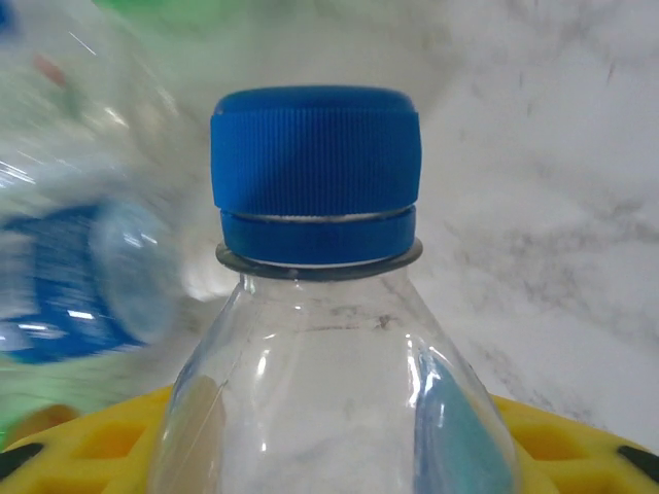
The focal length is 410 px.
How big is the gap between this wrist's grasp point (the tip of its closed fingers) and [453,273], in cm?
13.0

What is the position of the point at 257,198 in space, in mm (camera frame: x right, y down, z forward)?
(-13, -9, 73)

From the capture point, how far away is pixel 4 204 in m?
0.157

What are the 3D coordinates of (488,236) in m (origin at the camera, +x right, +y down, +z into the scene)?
(0.081, -0.007, 0.204)

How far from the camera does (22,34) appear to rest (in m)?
0.196

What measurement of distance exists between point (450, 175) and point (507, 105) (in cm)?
4.6

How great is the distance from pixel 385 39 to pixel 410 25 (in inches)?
0.57

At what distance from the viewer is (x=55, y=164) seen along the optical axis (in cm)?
14.5

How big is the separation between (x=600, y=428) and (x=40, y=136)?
0.931ft

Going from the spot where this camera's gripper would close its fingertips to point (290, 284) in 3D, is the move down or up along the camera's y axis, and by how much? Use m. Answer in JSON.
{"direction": "up", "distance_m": 0.029}

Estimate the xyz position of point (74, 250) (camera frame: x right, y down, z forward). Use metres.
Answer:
(-0.088, 0.000, 0.139)

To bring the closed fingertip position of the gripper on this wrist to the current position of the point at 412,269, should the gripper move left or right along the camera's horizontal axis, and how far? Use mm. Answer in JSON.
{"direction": "right", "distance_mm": 41}

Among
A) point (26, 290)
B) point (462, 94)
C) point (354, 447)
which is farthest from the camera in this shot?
point (462, 94)

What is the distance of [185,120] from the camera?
0.653 ft

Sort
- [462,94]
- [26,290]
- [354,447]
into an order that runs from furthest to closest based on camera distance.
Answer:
[462,94] > [26,290] > [354,447]

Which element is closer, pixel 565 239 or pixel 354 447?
pixel 354 447

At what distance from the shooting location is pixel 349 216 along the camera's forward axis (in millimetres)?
75

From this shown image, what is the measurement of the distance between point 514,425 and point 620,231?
183 millimetres

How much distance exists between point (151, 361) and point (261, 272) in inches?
5.97

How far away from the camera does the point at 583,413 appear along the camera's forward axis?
20.8 cm

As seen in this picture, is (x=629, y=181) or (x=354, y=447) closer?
(x=354, y=447)

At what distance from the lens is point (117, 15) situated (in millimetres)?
197

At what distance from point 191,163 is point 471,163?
0.140m

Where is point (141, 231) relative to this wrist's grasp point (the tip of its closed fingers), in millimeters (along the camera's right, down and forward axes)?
(-77, -44, 72)

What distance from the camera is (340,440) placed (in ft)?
0.246

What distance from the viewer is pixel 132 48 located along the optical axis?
0.648 ft
